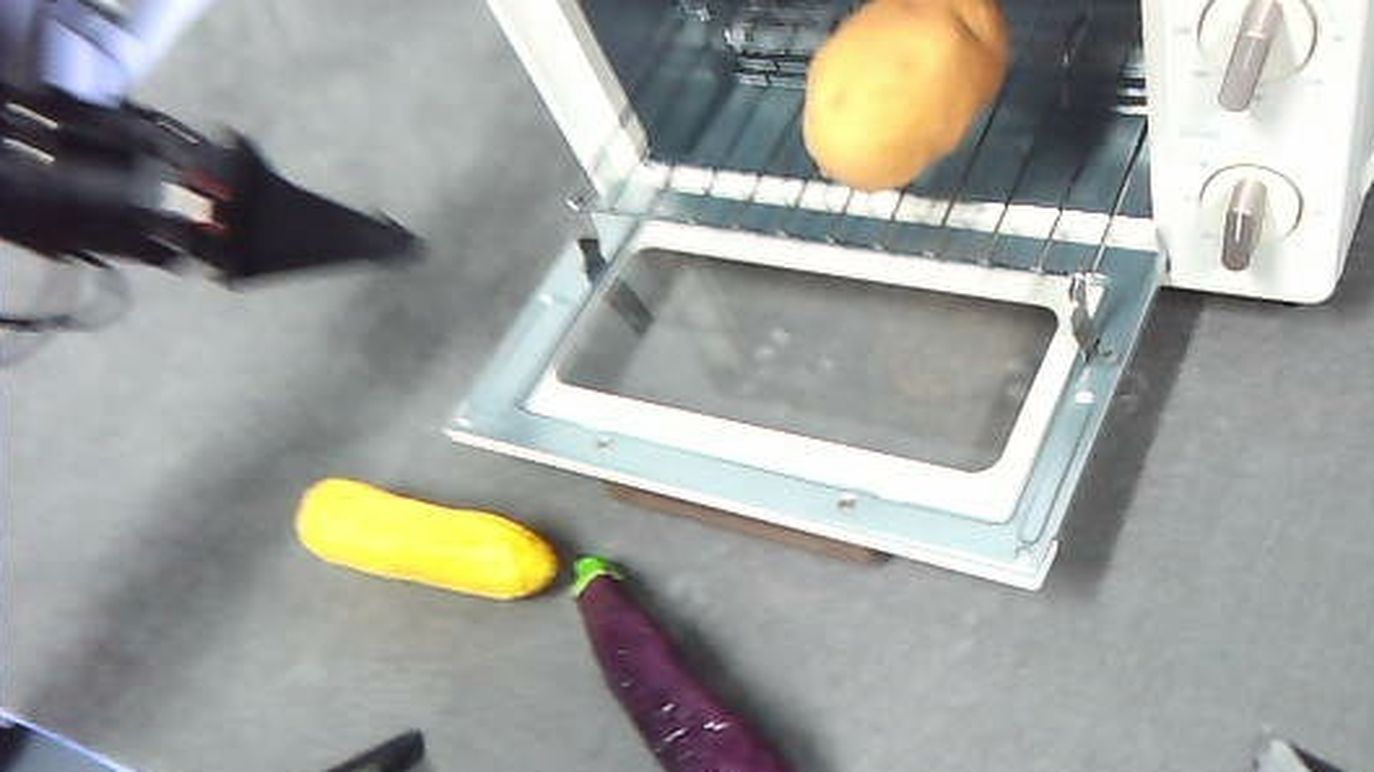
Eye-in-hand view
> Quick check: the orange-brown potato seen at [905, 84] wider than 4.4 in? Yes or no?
No.
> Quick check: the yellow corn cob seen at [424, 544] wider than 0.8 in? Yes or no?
Yes.
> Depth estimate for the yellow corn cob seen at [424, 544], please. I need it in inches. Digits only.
21
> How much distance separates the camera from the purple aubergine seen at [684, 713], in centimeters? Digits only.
44
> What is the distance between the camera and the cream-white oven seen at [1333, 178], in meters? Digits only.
0.42
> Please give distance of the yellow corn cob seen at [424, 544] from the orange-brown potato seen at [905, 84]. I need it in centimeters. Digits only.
29
